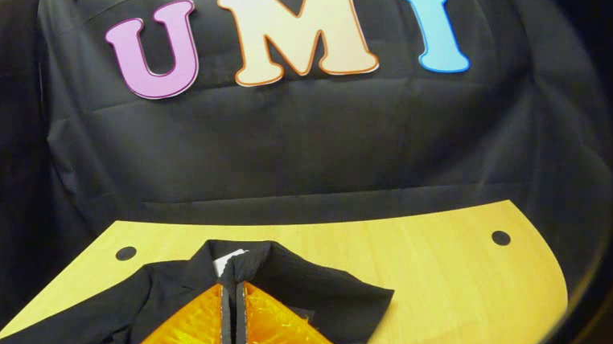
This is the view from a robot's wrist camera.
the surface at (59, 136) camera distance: 580 millimeters
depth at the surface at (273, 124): 686 millimeters
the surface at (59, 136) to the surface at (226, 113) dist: 583 millimeters
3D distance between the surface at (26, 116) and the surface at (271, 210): 941 millimeters
